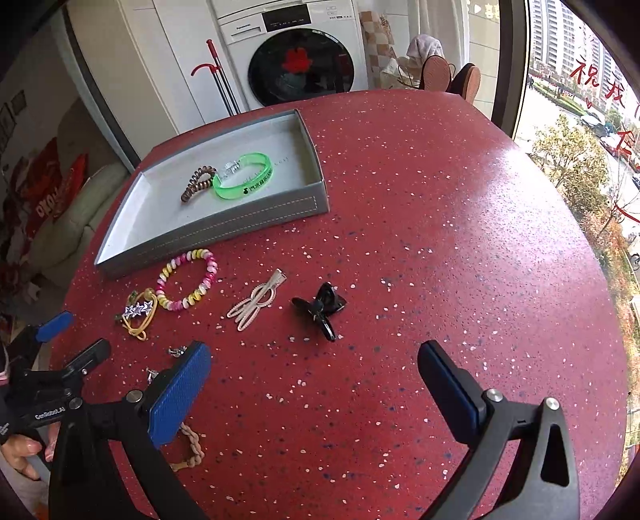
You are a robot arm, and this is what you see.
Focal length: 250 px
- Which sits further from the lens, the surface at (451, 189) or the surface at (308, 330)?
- The surface at (451, 189)
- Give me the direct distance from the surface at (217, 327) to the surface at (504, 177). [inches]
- 13.7 inches
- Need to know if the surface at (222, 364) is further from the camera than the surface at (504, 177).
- No
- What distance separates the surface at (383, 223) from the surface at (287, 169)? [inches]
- 5.4 inches
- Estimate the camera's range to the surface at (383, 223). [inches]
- 8.1 inches
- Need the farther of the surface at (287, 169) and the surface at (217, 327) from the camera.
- The surface at (287, 169)
